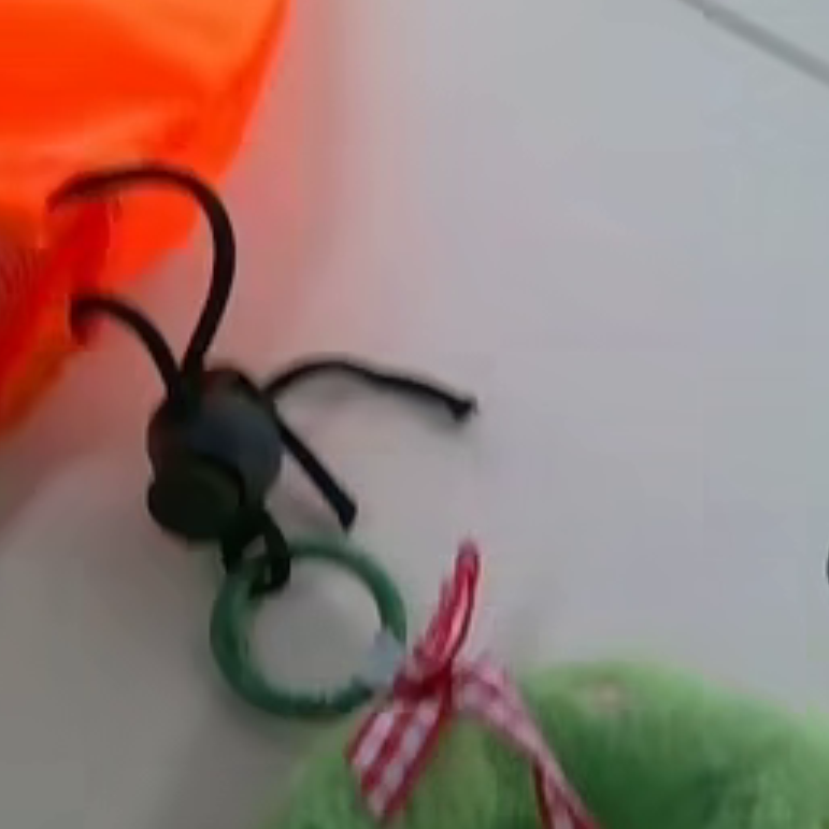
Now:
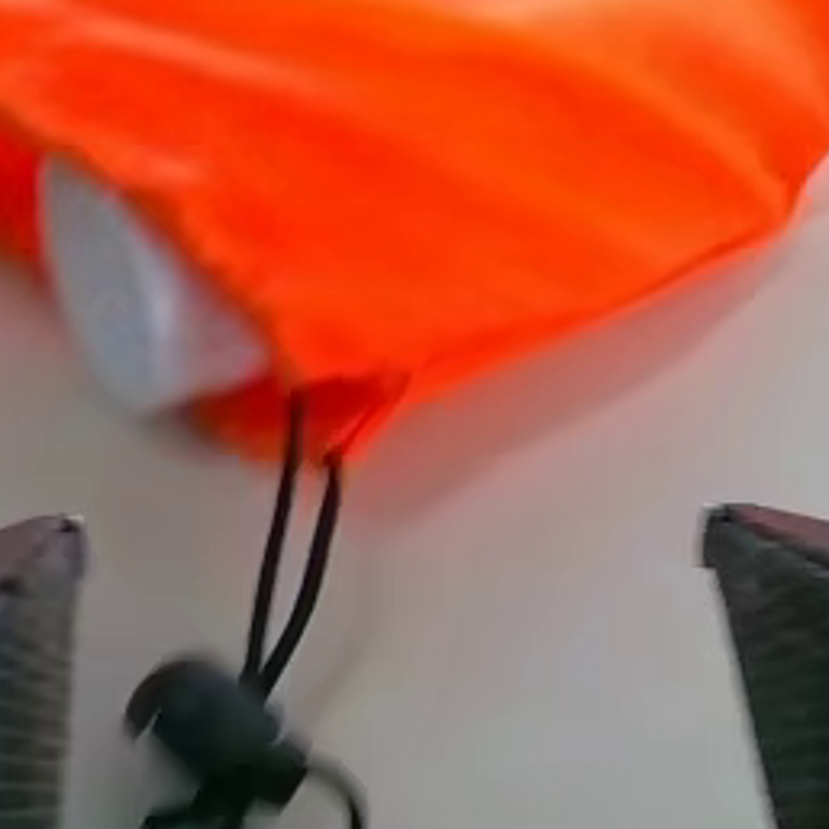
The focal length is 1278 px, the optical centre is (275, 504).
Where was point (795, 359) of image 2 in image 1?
[364, 156]
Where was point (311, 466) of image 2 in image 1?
moved
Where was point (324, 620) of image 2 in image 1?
out of view
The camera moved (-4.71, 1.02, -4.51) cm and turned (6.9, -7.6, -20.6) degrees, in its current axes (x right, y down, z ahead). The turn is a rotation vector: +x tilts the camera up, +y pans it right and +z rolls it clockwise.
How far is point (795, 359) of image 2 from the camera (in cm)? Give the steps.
Same point in image 1: (364, 156)
Lens distortion: small
Without the rotation = (364, 156) rotated by (-6.9, 7.6, 20.6) degrees = (620, 391)
Parallax in x = 620 - 795 = -175 px
Pixels from centre = 620 - 275 = 345 px
Depth = (focal length * move right - pixels from centre * move ahead) / parallax = (1278 * (-4.71) - 345 * (-4.51)) / (-175) = (-6019.38 - (-1555.95)) / (-175) = -4463.43 / (-175) = 25.5 cm
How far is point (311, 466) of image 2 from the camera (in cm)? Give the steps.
Same point in image 1: it moved, so can't triangulate
Depth by eye: about 19.2 cm
